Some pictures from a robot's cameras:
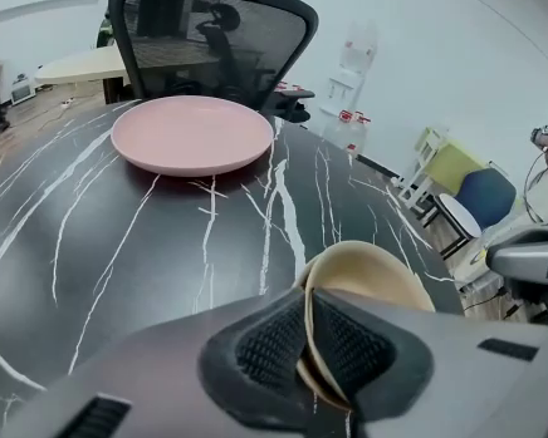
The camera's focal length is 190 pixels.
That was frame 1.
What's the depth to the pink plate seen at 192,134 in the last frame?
28.8cm.

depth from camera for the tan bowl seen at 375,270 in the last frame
14.1cm.

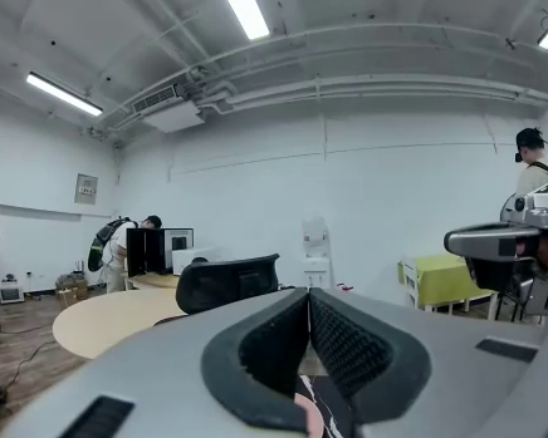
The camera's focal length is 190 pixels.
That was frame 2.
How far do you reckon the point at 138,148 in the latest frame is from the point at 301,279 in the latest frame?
388.0cm.

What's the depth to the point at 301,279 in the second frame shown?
221.2cm.

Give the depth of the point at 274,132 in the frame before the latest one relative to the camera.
37.1cm.

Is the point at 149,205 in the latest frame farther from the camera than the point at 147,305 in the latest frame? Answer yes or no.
Yes.

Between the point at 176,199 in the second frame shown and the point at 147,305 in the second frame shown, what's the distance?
211.1cm.

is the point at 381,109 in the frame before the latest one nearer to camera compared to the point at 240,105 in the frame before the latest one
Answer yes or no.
No.

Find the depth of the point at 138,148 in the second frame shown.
335.5cm.

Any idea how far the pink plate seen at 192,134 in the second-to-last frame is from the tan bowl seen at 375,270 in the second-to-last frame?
31.8cm.

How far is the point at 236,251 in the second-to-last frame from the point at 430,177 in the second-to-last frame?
164.3cm.

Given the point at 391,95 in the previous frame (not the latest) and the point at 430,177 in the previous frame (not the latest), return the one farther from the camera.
The point at 391,95 in the previous frame (not the latest).

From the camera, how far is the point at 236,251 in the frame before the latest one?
18.7cm.

